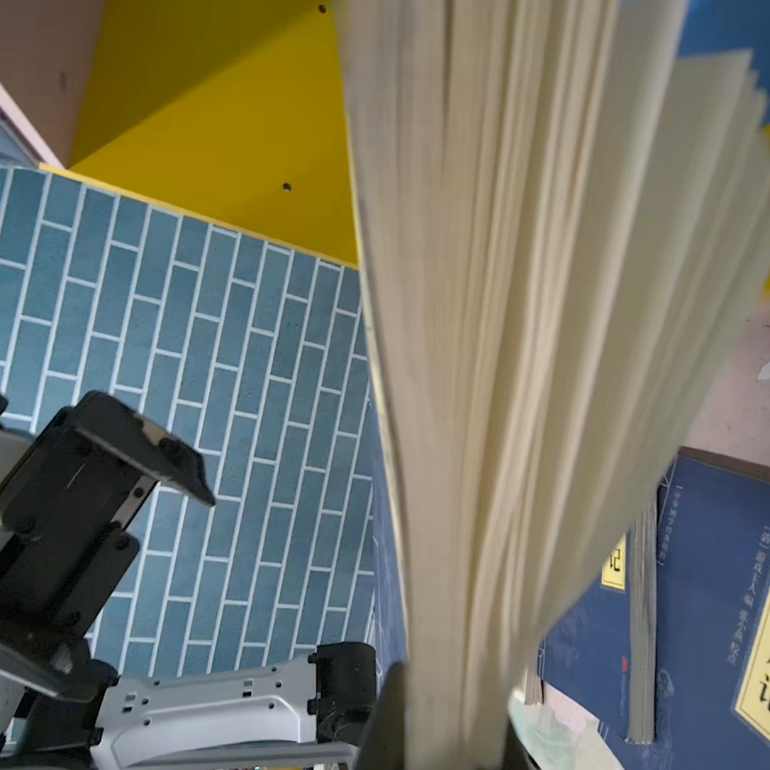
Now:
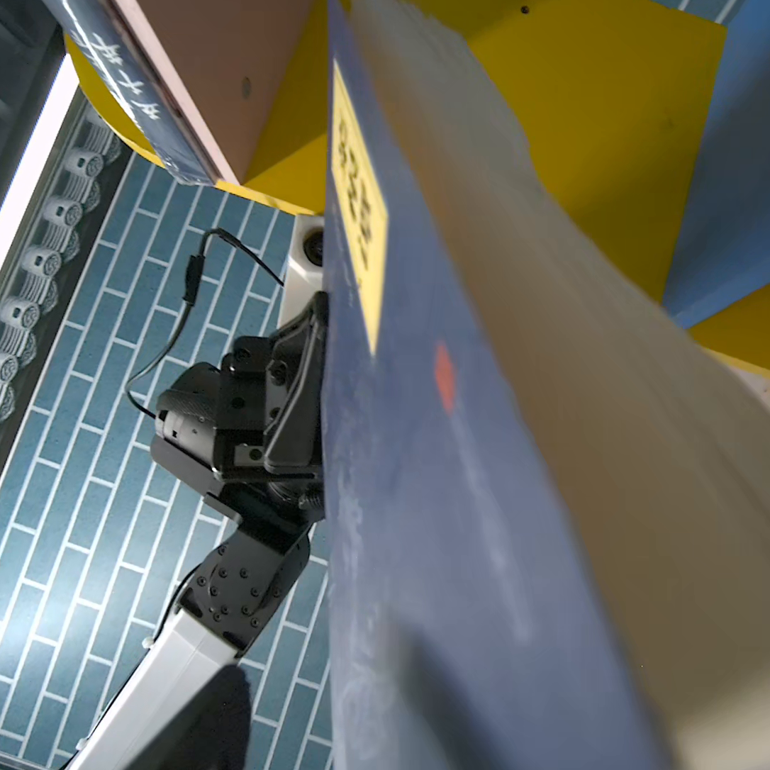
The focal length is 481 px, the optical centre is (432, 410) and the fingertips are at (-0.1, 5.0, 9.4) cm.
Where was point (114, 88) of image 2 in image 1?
out of view
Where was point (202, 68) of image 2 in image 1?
[23, 75]
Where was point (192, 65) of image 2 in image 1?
[13, 74]
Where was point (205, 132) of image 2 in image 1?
[29, 129]
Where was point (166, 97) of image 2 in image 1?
out of view
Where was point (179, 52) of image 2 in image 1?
[1, 66]
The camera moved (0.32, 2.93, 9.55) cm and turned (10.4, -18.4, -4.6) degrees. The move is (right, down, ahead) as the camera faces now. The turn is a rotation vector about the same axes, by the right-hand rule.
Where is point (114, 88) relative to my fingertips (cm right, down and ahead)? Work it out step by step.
In image 1: out of view, so can't triangulate
Depth by eye ≈ 21.1 cm
Right of the camera ≈ -14.0 cm
Down from the camera ≈ -13.3 cm
Offset = (right, down, depth) - fingertips = (-14.0, -13.3, 21.1) - (-0.1, 5.0, 9.4) = (-13.9, -18.3, 11.7) cm
Between the fingers? no
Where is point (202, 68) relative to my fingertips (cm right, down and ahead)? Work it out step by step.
In image 1: (23, 75)
Lens distortion: small
Corrected for the turn = (23, 75) rotated by (-10.4, 18.4, 4.6) degrees = (278, 215)
Parallax in y = 215 - 68 = 147 px
Pixels from centre = 215 - 410 = -195 px
Depth = (focal length × move down - pixels from centre × move ahead) / parallax = (481 × 2.93 - (-195) × 9.55) / 147 = (1409.33 - (-1862.25)) / 147 = 3271.58 / 147 = 22.3 cm
Right of the camera ≈ -10.7 cm
Down from the camera ≈ -14.9 cm
Offset = (right, down, depth) - fingertips = (-10.7, -14.9, 22.3) - (-0.1, 5.0, 9.4) = (-10.6, -19.9, 12.9) cm
Between the fingers? no
